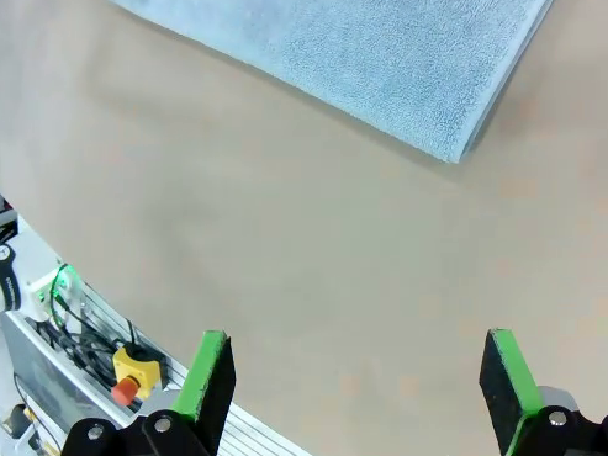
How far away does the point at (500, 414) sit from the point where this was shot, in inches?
Roughly 4.3 inches.

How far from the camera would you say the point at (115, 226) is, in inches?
Roughly 17.7 inches.

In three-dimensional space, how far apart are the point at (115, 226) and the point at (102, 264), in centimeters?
Roughly 6.5 centimeters.

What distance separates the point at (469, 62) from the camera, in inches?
Roughly 9.4 inches.

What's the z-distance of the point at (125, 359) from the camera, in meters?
Roughly 0.699 meters.

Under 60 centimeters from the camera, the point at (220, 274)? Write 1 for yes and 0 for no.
1

